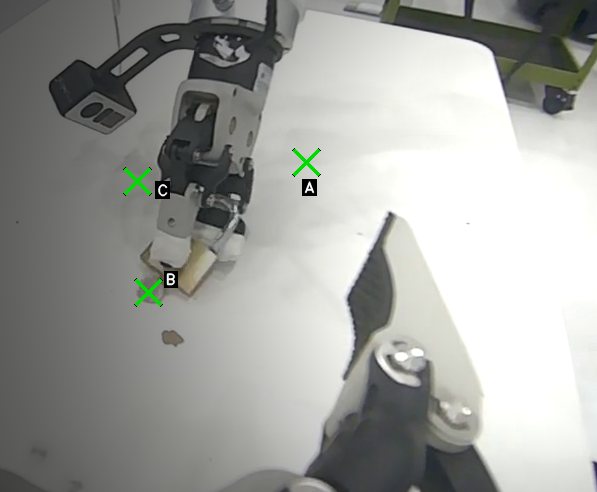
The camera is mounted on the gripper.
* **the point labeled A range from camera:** 45.9cm
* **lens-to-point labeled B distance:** 32.1cm
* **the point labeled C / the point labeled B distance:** 11.7cm
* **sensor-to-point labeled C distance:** 39.4cm
